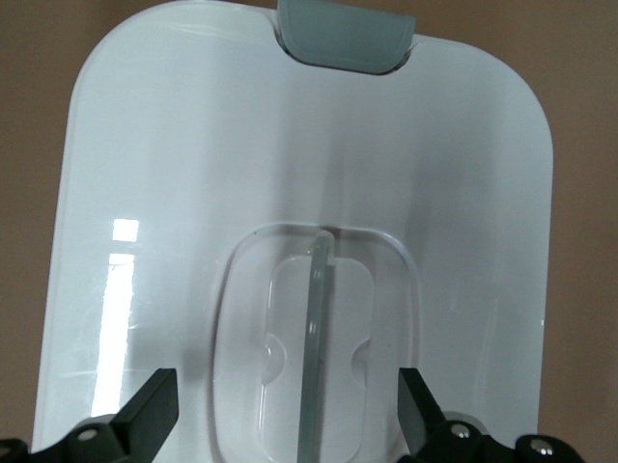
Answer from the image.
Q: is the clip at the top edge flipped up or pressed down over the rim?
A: it looks pressed down over the rim.
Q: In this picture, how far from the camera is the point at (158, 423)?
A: Maybe 13.2 cm.
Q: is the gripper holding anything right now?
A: no, its two black fingers are apart with nothing gripped between them.
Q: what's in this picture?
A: a glossy white plastic lid with a grey-green clip and handle bar, seen from above on a brown surface, with two black gripper fingers at the bottom.
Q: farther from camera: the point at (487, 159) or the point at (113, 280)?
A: Looks like the point at (487, 159).
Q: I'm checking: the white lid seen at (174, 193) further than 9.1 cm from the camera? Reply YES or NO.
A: YES.
